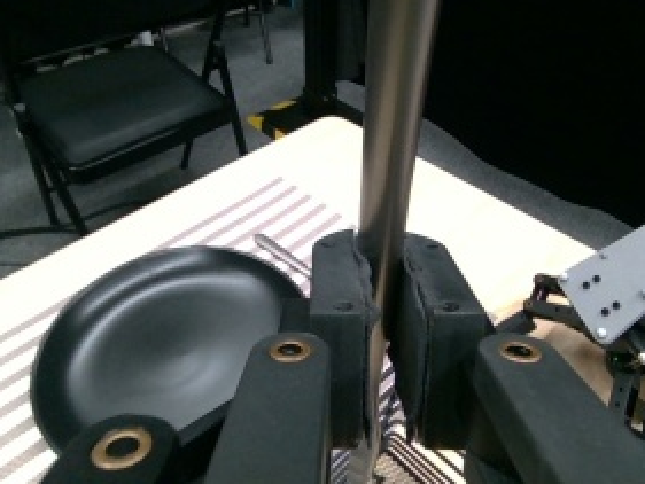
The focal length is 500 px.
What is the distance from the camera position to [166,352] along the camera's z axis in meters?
0.40

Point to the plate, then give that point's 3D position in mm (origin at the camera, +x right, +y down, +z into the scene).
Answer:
(152,342), at (-136, 81, 402)

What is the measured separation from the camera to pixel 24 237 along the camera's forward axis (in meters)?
1.40

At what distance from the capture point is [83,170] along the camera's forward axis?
98.3cm

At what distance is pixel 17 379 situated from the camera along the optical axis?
0.39m

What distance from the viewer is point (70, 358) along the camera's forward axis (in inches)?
15.12

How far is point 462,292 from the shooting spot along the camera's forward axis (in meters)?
0.08

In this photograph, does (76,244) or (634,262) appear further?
(76,244)

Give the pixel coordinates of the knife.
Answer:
(398,113)

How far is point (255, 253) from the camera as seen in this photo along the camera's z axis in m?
0.48

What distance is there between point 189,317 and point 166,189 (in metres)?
1.17

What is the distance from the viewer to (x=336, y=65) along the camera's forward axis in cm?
160.8

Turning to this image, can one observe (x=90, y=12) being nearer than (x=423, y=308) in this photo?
No

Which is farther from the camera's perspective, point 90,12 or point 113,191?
point 113,191

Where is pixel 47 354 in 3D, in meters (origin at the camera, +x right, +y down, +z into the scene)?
(-0.207, 0.085, 0.377)

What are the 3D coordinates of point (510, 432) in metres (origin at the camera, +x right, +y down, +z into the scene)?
(0.023, 0.024, 0.061)

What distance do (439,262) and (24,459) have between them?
0.37 meters

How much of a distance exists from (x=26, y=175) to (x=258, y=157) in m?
1.31

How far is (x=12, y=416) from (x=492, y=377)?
1.334ft
